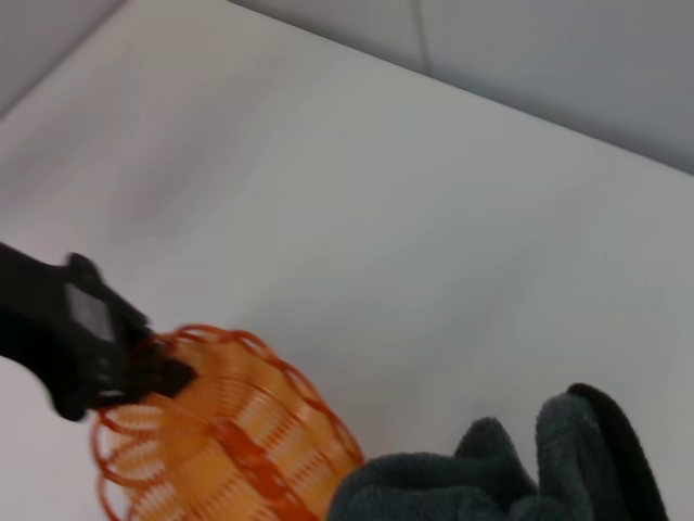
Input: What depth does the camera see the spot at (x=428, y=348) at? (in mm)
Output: 421
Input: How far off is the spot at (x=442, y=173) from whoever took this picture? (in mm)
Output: 469
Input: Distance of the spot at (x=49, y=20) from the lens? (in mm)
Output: 656
